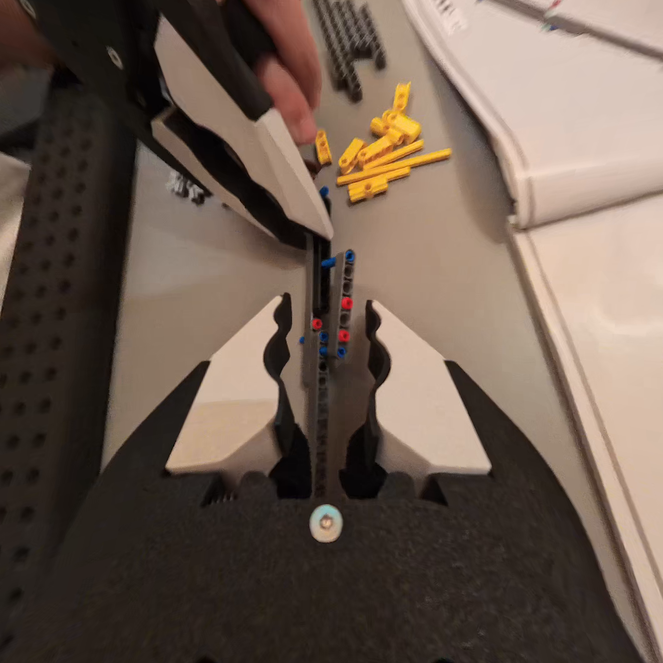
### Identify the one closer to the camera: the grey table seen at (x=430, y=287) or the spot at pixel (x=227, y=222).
The grey table seen at (x=430, y=287)

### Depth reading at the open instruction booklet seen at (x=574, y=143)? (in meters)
0.135 metres

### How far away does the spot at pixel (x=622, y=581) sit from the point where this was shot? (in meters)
0.115 metres

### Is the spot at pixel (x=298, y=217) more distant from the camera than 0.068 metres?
Yes

